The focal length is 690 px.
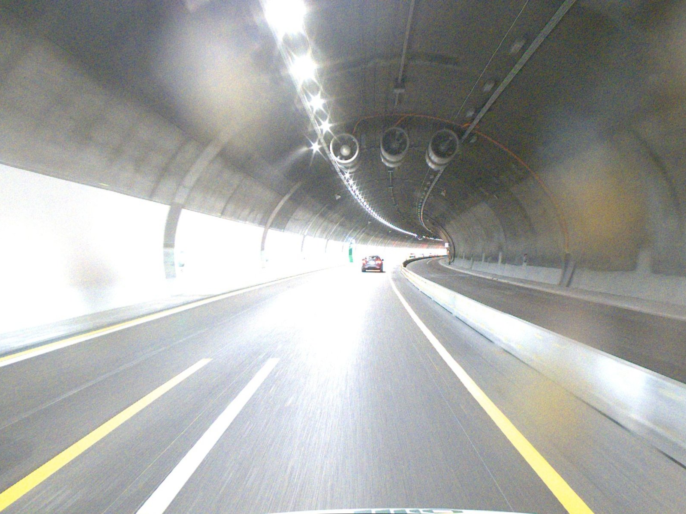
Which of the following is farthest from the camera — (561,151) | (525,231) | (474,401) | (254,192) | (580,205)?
(525,231)

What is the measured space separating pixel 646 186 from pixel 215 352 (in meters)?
17.8

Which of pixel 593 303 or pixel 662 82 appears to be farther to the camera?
pixel 593 303

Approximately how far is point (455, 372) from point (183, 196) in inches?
704

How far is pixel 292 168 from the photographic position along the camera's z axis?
38.8 m

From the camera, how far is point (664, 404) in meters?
5.50

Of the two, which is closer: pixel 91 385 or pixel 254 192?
pixel 91 385

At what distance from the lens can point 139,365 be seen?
953 cm

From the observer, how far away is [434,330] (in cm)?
1406

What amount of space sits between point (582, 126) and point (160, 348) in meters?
18.2

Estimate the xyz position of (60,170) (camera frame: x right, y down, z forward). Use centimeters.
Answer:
(-613, -179, 1528)

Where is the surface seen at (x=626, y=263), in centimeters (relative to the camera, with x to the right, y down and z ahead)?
(1079, 22, 2593)

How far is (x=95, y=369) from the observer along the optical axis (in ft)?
30.1

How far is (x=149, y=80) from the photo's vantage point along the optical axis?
648 inches

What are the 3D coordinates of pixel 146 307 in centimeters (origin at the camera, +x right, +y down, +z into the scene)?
(-530, 130, 1893)

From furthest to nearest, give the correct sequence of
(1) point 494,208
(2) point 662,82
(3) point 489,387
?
(1) point 494,208
(2) point 662,82
(3) point 489,387

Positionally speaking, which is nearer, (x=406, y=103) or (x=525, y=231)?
(x=406, y=103)

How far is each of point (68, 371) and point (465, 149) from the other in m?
33.1

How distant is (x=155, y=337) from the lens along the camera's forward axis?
1262 centimetres

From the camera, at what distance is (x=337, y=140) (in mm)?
35446

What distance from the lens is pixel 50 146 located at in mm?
14447

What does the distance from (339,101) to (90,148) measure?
1512 centimetres

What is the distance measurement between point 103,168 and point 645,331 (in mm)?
13105
